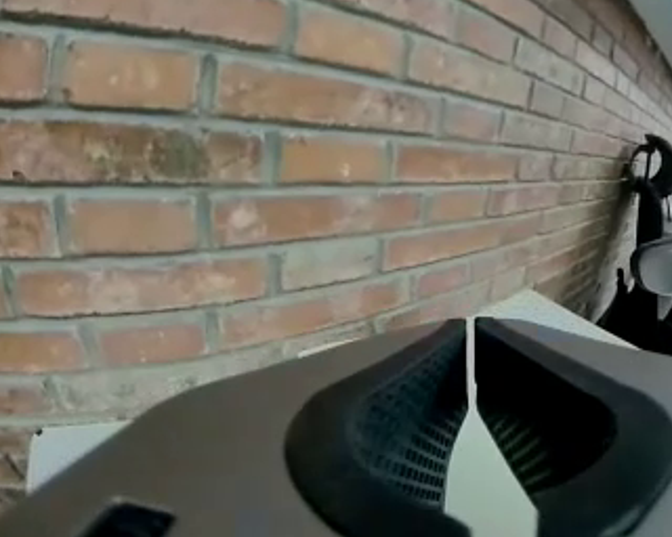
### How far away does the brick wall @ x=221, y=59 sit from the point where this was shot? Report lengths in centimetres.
23.1

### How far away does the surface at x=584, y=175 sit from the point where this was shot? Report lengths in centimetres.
54.2

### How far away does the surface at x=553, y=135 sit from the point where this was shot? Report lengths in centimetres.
43.1

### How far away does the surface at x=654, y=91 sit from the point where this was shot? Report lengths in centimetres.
56.4

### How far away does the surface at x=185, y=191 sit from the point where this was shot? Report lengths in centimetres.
27.6

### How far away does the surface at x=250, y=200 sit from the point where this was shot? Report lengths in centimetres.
30.1

